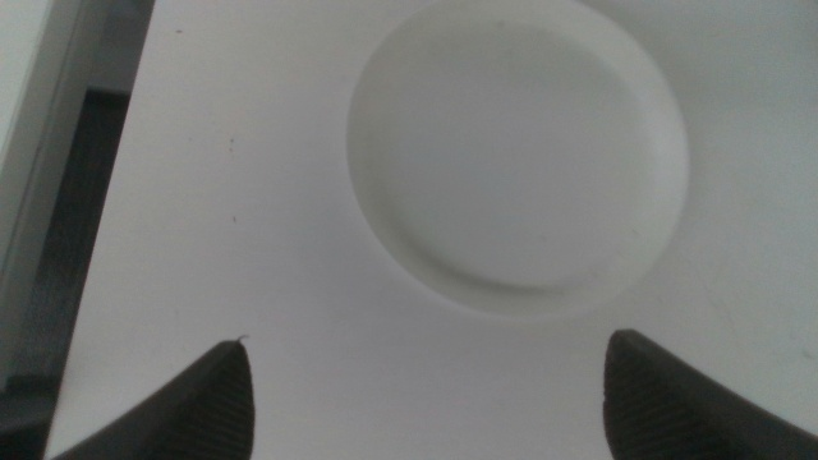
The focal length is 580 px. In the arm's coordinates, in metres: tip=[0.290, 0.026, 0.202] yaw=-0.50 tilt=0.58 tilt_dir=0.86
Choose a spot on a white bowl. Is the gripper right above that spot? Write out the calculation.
White bowl: pixel (518, 153)
Going straight down, the gripper lands at: (375, 363)
Gap right in the picture ≈ 0.084 m
Gap up in the picture ≈ 0.115 m
Picture right, in the arm's axes = (cos(yaw), sin(yaw)) = (cos(-0.50), sin(-0.50)) = (0.878, -0.479)
Picture up, in the arm's axes = (-sin(yaw), cos(yaw)) = (0.479, 0.878)
Move = gap right × picture right + gap up × picture up = 0.084 × (0.878, -0.479) + 0.115 × (0.479, 0.878) = (0.129, 0.061) m
Goal = tip + move = (0.290, 0.026) + (0.129, 0.061) = (0.419, 0.087) m
Distance to move = √(0.129² + 0.061²) = 0.143 m
Lined up (within 0.02 m)? 0.143 ≥ 0.02, so no
